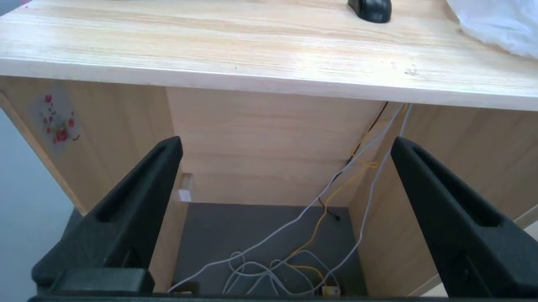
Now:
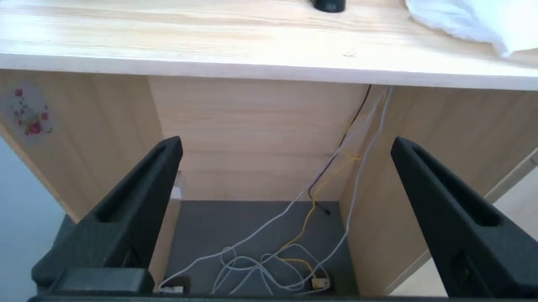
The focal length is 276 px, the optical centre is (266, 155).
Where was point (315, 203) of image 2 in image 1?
[326, 209]
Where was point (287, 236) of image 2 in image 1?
[298, 242]
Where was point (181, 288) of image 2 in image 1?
[189, 293]
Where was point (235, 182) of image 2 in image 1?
[246, 186]
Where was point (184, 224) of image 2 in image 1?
[193, 227]
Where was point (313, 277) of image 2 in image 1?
[324, 285]
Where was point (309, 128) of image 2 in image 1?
[326, 135]
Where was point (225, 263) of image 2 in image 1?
[234, 269]
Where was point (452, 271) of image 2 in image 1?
on the gripper
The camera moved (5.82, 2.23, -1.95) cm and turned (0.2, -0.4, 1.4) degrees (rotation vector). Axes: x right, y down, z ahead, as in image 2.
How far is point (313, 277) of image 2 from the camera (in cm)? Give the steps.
Match in image 1: (324, 285)
Lens distortion: small
Without the rotation = (324, 285) rotated by (-0.2, 0.4, -1.4) degrees = (329, 285)
Shift in x = 329 − 313 = 16 px
Pixels from centre = 329 − 266 = 63 px
Depth = (focal length × move right − pixels from centre × move ahead) / shift = (276 × 5.82 − 63 × (-1.95)) / 16 = (1606.32 − (-122.85)) / 16 = 1729.17 / 16 = 108.1 cm
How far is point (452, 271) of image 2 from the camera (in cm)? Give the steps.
Match in image 1: it moves with the camera, so can't triangulate
Estimated depth ≈ 8.9 cm
